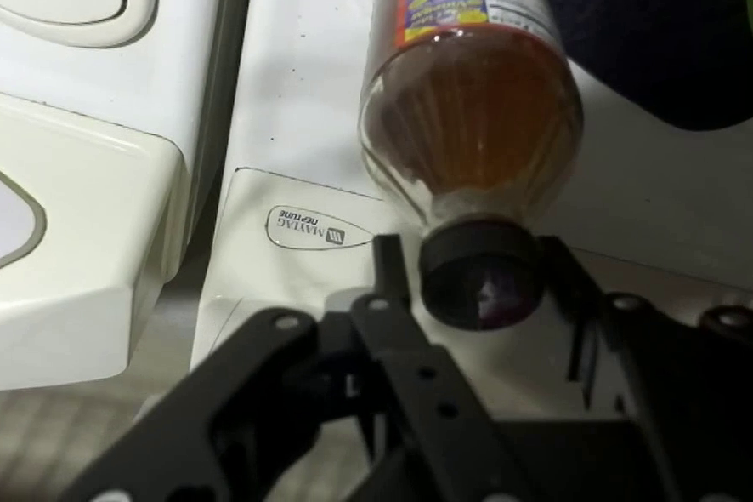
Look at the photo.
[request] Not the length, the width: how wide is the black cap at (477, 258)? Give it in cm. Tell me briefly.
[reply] I'd estimate 2.8 cm.
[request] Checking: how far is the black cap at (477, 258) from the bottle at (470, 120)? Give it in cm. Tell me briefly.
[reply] Best guess: 4.8 cm.
